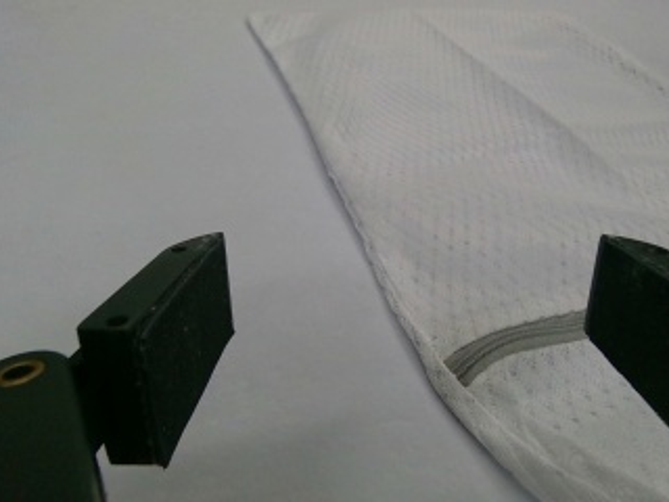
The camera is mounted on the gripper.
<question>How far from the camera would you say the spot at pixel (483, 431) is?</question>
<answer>approx. 13.6 centimetres</answer>
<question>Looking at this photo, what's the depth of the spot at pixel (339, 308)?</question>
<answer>approx. 16.7 centimetres</answer>
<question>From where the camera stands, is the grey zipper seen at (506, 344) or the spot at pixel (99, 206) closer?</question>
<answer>the grey zipper seen at (506, 344)</answer>
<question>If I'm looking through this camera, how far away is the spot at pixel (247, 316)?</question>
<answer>approx. 16.3 centimetres</answer>
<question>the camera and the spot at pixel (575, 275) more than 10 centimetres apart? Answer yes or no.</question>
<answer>yes</answer>
